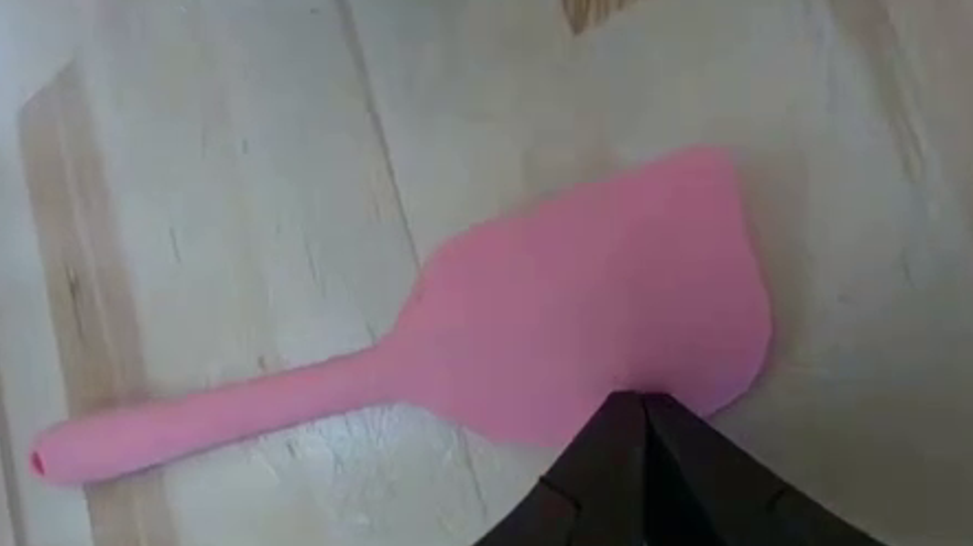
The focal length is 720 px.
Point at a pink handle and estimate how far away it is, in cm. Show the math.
Location: (97, 448)
Endpoints: (205, 392), (217, 446)
Apparent size = √((217 − 205)² + (446 − 392)²) = 55 px
Actual size ≈ 1.2 cm
Depth = focal length × actual size ÷ apparent size = 720 × 1.2 ÷ 55 = 15.7 cm
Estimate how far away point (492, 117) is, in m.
0.12
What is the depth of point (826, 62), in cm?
9.8
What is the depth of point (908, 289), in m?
0.09
